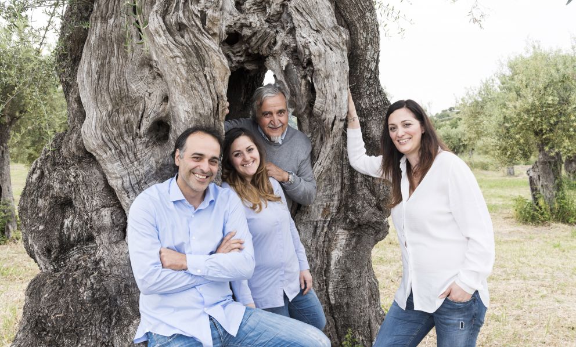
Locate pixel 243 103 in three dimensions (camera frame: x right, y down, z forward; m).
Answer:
(-0.55, -0.86, 5.35)

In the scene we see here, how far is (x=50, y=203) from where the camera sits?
164 inches

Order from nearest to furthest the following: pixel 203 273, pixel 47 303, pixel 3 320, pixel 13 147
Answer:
pixel 203 273 < pixel 47 303 < pixel 3 320 < pixel 13 147

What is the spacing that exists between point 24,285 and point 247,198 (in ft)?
22.3

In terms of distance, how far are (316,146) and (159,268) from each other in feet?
7.00

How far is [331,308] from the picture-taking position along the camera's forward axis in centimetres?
496

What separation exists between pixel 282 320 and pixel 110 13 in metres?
2.96

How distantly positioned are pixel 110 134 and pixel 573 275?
9.02 metres

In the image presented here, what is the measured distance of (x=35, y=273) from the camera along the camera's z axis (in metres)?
8.90

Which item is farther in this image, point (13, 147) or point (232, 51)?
point (13, 147)

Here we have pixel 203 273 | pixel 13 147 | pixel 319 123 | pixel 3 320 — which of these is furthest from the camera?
pixel 13 147

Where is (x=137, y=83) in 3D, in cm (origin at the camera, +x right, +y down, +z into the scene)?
(-130, -77, 375)

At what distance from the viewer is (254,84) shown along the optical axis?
539 cm

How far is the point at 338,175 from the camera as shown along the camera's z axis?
4781 millimetres

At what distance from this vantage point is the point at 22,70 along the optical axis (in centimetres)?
459

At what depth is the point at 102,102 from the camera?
3.74m

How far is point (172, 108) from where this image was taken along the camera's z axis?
11.9ft

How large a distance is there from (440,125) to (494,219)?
33.6m

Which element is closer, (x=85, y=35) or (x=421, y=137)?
(x=421, y=137)

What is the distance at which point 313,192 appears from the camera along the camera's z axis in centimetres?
401

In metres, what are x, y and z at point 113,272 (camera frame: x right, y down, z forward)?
(-1.53, 0.87, 3.81)

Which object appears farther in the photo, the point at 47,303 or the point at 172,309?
the point at 47,303

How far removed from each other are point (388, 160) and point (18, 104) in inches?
427
